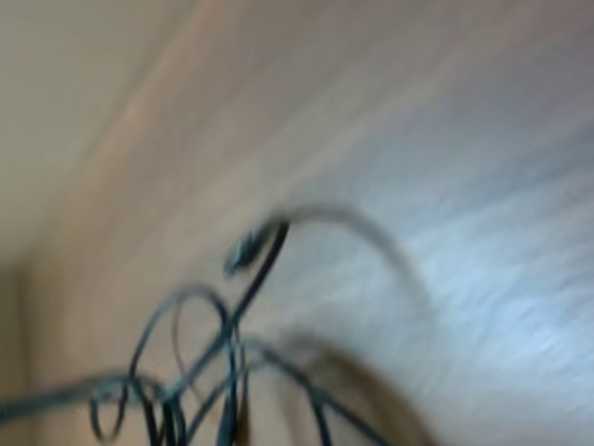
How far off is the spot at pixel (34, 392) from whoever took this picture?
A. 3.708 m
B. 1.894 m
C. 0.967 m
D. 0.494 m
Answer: C.
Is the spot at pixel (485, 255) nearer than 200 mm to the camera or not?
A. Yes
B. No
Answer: B.
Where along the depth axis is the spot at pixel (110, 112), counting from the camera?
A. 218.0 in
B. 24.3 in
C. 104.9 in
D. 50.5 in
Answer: B.
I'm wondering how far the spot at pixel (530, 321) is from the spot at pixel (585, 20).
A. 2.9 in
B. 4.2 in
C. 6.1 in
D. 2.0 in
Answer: B.
